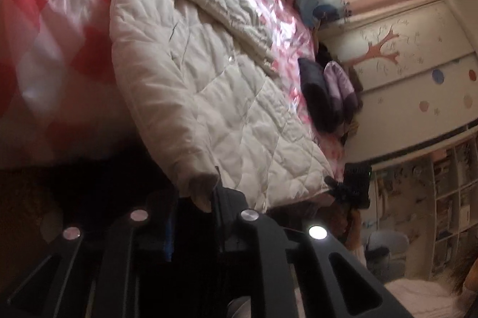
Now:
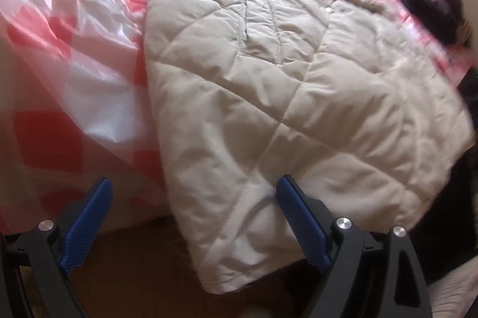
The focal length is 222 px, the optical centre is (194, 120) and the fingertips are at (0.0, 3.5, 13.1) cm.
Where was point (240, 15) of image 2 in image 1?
[164, 39]
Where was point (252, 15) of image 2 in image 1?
[171, 43]
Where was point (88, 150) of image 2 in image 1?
[13, 104]
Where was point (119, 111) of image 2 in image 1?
[52, 85]
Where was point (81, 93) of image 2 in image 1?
[33, 61]
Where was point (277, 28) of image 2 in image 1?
[182, 63]
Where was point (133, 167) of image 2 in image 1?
[43, 131]
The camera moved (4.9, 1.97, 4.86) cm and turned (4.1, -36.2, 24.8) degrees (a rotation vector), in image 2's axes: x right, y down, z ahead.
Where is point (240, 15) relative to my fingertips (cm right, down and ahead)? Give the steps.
In image 1: (164, 39)
Lens distortion: too large to triangulate
Depth by eye ≈ 18.9 cm
Right of the camera ≈ 4.3 cm
Down from the camera ≈ -9.9 cm
Offset = (right, down, depth) − fingertips = (4.3, -9.9, 18.9) − (0.0, 3.5, 13.1) = (4.3, -13.4, 5.8) cm
Would the fingertips close on that exact spot? no
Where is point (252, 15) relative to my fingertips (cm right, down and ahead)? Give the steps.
In image 1: (171, 43)
Lens distortion: too large to triangulate
Depth by eye ≈ 19.3 cm
Right of the camera ≈ 5.6 cm
Down from the camera ≈ -10.1 cm
Offset = (right, down, depth) − fingertips = (5.6, -10.1, 19.3) − (0.0, 3.5, 13.1) = (5.6, -13.6, 6.2) cm
Would the fingertips close on that exact spot? no
